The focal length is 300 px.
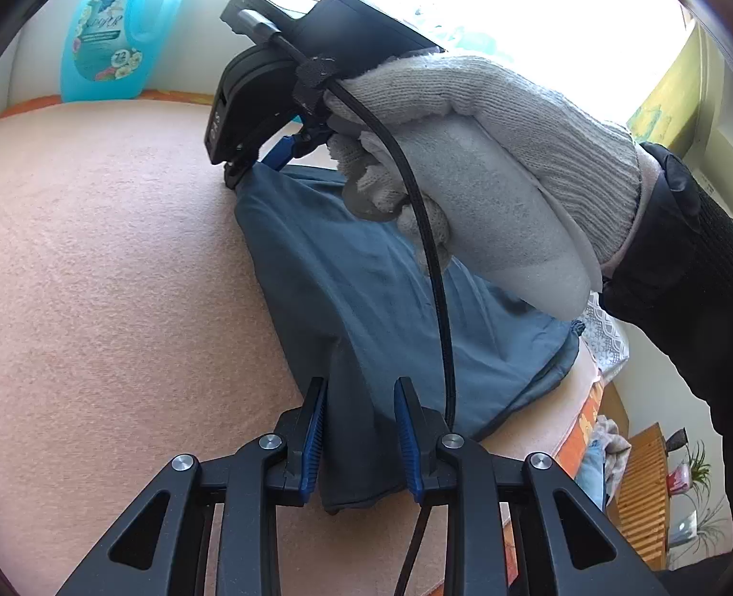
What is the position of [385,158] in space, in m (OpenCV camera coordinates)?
(0.007, -0.048, 0.093)

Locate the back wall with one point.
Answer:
(198, 51)

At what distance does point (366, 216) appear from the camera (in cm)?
11.4

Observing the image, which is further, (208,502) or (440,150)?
(440,150)

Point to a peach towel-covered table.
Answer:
(104, 278)

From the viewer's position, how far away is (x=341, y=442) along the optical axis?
4.39 inches

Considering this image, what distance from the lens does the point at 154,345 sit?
0.10 meters

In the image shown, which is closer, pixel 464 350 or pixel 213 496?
pixel 213 496

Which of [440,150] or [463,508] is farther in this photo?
[440,150]

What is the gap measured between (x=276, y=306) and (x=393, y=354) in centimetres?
6.8

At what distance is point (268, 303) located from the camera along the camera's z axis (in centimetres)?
15.1

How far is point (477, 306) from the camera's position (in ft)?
0.78

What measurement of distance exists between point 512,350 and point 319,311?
7.19 inches

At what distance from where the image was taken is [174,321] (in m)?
0.12

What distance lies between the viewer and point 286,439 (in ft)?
0.26

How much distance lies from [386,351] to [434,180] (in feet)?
0.33

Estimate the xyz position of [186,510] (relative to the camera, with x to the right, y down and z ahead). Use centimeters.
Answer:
(-4.2, 4.9, 4.6)

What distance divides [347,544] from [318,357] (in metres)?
0.09

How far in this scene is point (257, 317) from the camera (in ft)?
0.48
